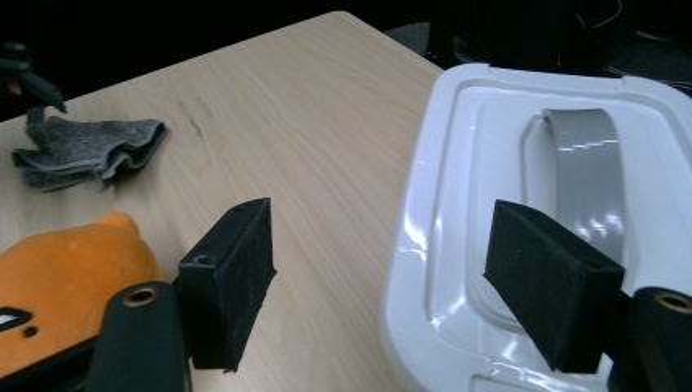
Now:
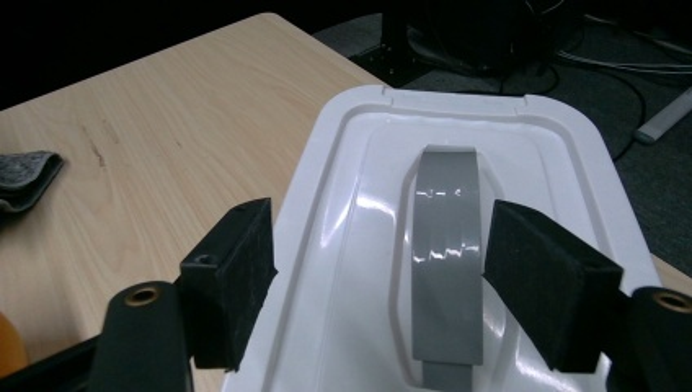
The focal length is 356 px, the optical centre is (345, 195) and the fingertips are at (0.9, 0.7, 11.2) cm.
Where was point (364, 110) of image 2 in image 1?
[473, 84]
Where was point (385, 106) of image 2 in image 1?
[493, 81]
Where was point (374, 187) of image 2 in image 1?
[491, 150]
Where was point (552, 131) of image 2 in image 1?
[653, 108]
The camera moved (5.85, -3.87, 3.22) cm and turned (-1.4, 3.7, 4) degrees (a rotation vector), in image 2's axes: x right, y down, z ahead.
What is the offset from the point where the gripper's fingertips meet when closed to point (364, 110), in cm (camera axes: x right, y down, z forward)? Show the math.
Same point in image 1: (473, 84)
Lens distortion: small
With the camera's turn undone = (473, 84) rotated by (1.4, -3.7, -4) degrees = (440, 69)
Parallax in x = 440 − 364 = 76 px
Pixels from centre = 440 − 345 = 95 px
Depth = (focal length × move right − pixels from centre × move ahead) / parallax = (356 × 5.85 − 95 × 3.22) / 76 = (2082.6 − 305.9) / 76 = 1776.7 / 76 = 23.4 cm
Right of the camera = (x − centre x) × depth / focal length = (364 − 345) × 23.4 / 356 = 1.2 cm
Down from the camera = (y − centre y) × depth / focal length = (110 − 195) × 23.4 / 356 = -5.6 cm
Offset = (right, down, depth) − fingertips = (1.2, -5.6, 23.4) − (0.9, 0.7, 11.2) = (0.3, -6.3, 12.2) cm
Between the fingers? no
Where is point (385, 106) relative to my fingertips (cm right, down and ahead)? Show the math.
Same point in image 1: (493, 81)
Lens distortion: small
With the camera's turn undone = (493, 81) rotated by (1.4, -3.7, -4) degrees = (459, 65)
Parallax in x = 459 − 385 = 74 px
Pixels from centre = 459 − 345 = 114 px
Depth = (focal length × move right − pixels from centre × move ahead) / parallax = (356 × 5.85 − 114 × 3.22) / 74 = (2082.6 − 367.08) / 74 = 1715.52 / 74 = 23.2 cm
Right of the camera = (x − centre x) × depth / focal length = (385 − 345) × 23.2 / 356 = 2.6 cm
Down from the camera = (y − centre y) × depth / focal length = (106 − 195) × 23.2 / 356 = -5.8 cm
Offset = (right, down, depth) − fingertips = (2.6, -5.8, 23.2) − (0.9, 0.7, 11.2) = (1.7, -6.5, 12.0) cm
Between the fingers? no
